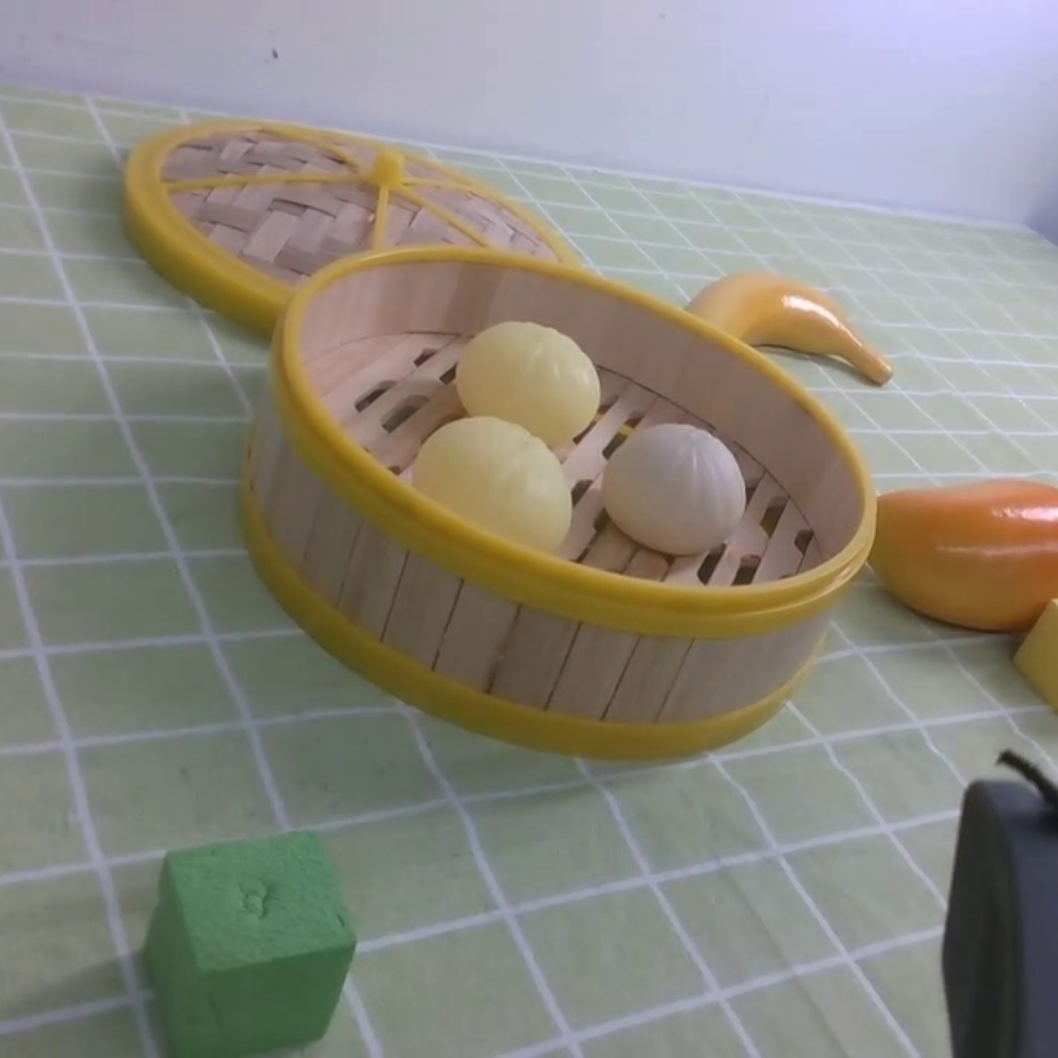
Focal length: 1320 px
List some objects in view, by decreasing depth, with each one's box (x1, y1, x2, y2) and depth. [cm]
yellow toy banana: [688, 272, 892, 385], 68.7 cm
bamboo steamer basket: [123, 120, 579, 335], 57.0 cm
bamboo steamer basket: [240, 247, 874, 758], 38.8 cm
green block: [144, 833, 356, 1058], 28.3 cm

